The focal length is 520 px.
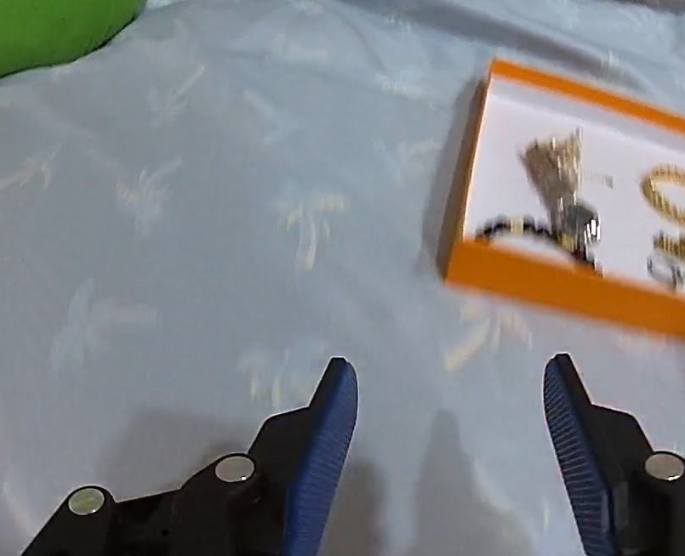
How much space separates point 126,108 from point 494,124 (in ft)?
0.810

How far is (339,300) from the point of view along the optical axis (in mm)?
227

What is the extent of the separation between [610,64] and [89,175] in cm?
37.9

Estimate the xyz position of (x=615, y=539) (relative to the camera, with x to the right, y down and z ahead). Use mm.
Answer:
(38, 40, 63)

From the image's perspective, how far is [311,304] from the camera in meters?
0.224

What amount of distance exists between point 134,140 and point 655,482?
0.299 meters

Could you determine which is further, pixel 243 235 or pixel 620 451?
pixel 243 235

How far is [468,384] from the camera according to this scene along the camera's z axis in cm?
20.3

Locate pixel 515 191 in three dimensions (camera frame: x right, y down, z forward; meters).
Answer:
(0.100, -0.050, 0.291)

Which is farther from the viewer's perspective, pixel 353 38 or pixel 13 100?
pixel 353 38

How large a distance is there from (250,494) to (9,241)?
221 mm

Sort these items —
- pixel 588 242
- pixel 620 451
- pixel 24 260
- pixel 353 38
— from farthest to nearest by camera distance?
pixel 353 38 → pixel 588 242 → pixel 24 260 → pixel 620 451

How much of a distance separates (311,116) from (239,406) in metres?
0.192

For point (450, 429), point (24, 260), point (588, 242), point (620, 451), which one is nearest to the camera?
point (620, 451)

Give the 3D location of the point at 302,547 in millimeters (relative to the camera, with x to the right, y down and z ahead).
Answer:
(-8, 42, 75)

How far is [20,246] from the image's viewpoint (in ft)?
0.745

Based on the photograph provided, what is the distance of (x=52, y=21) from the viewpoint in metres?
0.340

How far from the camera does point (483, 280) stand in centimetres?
23.0

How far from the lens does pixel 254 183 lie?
27.0 cm

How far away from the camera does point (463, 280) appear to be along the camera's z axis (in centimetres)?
23.3

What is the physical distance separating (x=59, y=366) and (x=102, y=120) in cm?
17.3

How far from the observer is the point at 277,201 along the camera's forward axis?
0.263m
